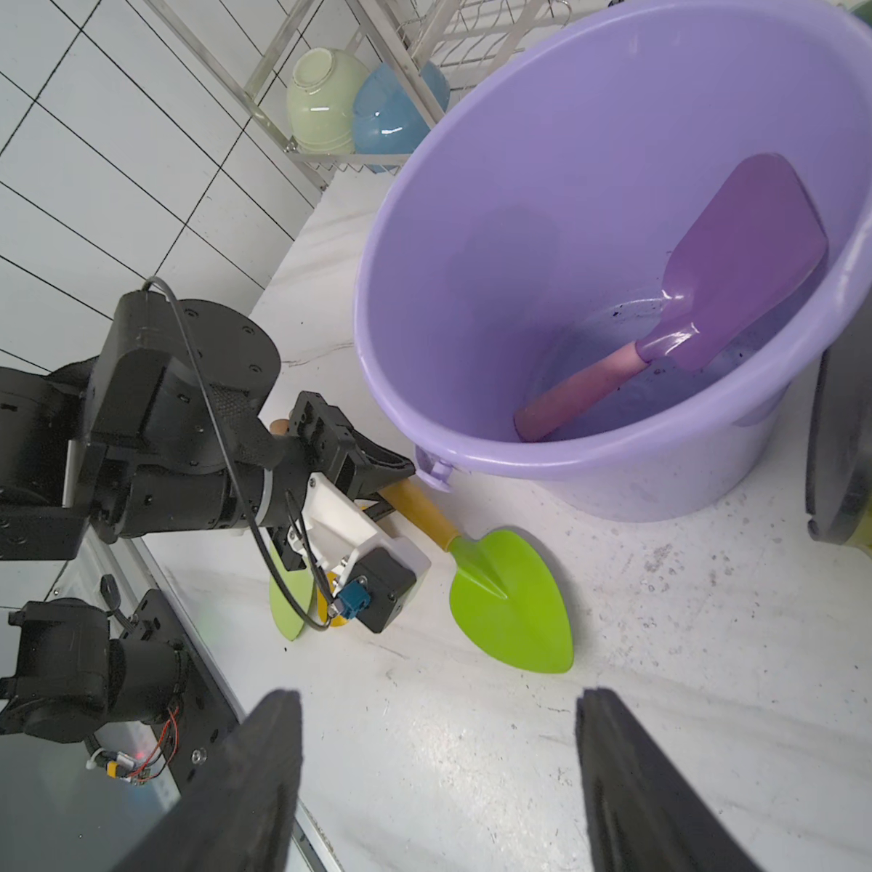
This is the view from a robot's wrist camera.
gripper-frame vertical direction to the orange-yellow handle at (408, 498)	down
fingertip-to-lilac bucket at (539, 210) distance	11.2in
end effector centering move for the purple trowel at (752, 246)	5.4in to the right; 2.4in up
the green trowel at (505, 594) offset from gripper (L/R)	1.6in to the right
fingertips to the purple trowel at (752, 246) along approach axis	6.7in
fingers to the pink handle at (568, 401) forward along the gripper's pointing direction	9.1in
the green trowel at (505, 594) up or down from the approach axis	down
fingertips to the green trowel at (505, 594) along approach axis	7.3in
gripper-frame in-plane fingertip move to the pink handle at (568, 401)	3.1in to the right; 1.4in down
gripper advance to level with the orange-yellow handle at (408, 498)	9.0in
